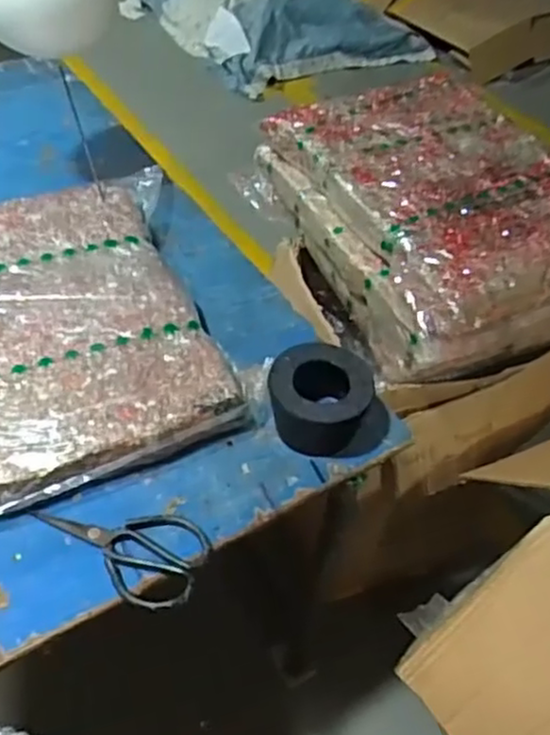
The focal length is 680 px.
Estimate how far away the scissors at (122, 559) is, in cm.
68.1
